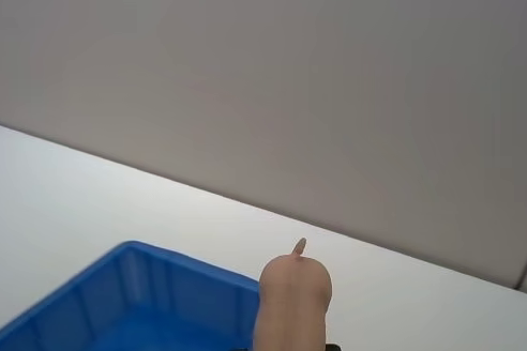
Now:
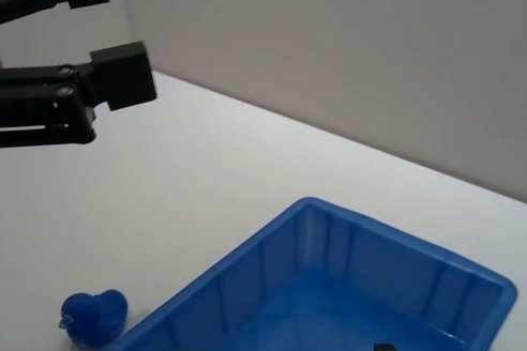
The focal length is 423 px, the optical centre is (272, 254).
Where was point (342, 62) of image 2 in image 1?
[172, 118]
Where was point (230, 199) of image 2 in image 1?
[66, 248]
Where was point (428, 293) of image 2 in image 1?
[237, 315]
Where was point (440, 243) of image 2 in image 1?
[260, 272]
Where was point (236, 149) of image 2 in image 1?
[75, 199]
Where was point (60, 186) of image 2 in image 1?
out of view
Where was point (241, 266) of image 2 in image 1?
[58, 309]
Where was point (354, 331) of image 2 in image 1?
out of view
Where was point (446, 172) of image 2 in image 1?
[270, 211]
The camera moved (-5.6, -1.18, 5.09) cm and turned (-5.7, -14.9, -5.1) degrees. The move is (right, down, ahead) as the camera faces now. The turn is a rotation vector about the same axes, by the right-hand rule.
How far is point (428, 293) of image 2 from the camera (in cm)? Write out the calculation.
Match in image 1: (237, 315)
Lens distortion: small
Corrected for the turn = (237, 315) rotated by (5.7, 14.9, 5.1) degrees = (344, 274)
Parallax in x = 344 - 428 = -84 px
Pixels from centre = 344 - 272 = 72 px
Depth = (focal length * move right - pixels from centre * move ahead) / parallax = (423 * (-5.6) - 72 * 5.09) / (-84) = (-2368.8 - 366.48) / (-84) = -2735.28 / (-84) = 32.6 cm
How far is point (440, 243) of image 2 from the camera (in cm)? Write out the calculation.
Match in image 1: (260, 272)
Lens distortion: small
Corrected for the turn = (260, 272) rotated by (5.7, 14.9, 5.1) degrees = (372, 233)
Parallax in x = 372 - 440 = -68 px
Pixels from centre = 372 - 272 = 100 px
Depth = (focal length * move right - pixels from centre * move ahead) / parallax = (423 * (-5.6) - 100 * 5.09) / (-68) = (-2368.8 - 509) / (-68) = -2877.8 / (-68) = 42.3 cm
